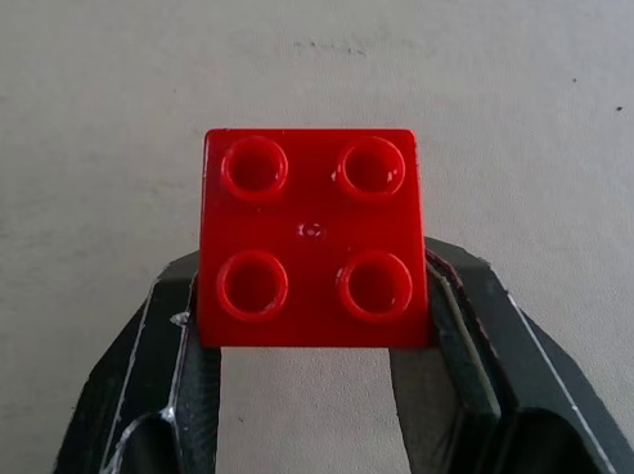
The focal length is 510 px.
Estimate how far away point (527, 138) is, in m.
0.130
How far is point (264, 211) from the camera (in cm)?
7.3
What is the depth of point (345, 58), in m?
0.141
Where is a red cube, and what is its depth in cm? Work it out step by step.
Location: (313, 256)
Edges: (201, 238), (422, 238)
Span in the image = 422 - 201 = 221 px
True span ≈ 3.1 cm
Distance from the camera = focal length · true span / span in the image = 510 · 3.1 / 221 = 7.2 cm
